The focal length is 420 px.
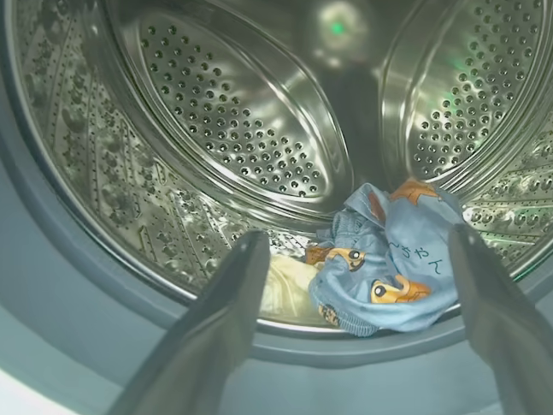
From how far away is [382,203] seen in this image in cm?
33.8

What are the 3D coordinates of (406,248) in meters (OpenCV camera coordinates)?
(0.093, 0.030, 0.289)

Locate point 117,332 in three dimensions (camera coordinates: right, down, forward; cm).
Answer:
(-7.6, 6.2, 22.7)

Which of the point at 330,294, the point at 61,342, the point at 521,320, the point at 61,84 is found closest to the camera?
the point at 521,320

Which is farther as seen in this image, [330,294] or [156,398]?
[330,294]

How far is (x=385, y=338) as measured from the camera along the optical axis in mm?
256

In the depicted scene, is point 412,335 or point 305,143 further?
point 305,143

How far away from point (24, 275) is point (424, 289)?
0.668 ft

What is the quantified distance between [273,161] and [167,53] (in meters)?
0.170

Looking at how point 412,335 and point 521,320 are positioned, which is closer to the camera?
point 521,320

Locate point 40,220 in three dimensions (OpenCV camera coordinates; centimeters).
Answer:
(-11.0, 0.6, 22.6)

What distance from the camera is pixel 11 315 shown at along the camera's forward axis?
0.186 m

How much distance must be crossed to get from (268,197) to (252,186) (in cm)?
2.6

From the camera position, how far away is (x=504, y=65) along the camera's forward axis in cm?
42.7

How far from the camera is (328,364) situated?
0.825ft

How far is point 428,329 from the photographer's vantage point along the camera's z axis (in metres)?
0.245

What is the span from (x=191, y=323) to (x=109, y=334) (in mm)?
161

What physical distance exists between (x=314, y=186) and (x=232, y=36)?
19.8 centimetres

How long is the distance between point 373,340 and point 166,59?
40.0 cm

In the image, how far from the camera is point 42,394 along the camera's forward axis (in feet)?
0.679

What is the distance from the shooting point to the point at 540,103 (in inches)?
16.87

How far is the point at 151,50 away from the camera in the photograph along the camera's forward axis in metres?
0.505

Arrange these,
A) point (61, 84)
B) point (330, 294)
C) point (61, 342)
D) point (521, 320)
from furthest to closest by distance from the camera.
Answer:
1. point (61, 84)
2. point (330, 294)
3. point (61, 342)
4. point (521, 320)
